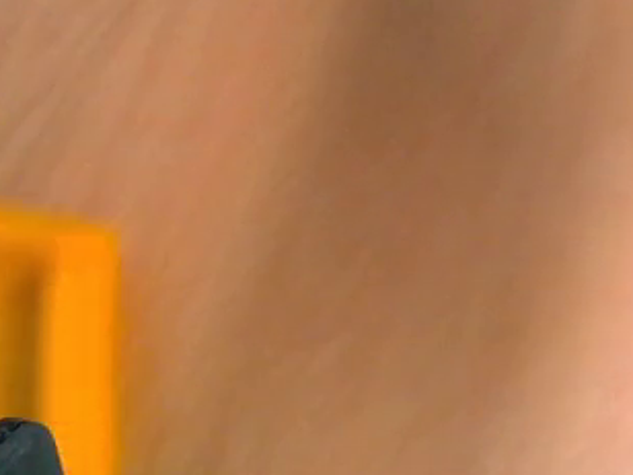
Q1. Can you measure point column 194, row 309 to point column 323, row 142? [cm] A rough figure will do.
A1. 10 centimetres

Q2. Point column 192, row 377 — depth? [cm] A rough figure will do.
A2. 39 centimetres

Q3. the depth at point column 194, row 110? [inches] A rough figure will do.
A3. 17 inches

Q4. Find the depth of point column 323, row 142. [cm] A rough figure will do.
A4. 41 centimetres

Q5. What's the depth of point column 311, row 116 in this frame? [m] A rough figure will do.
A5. 0.42 metres

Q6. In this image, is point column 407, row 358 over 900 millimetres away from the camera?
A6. No

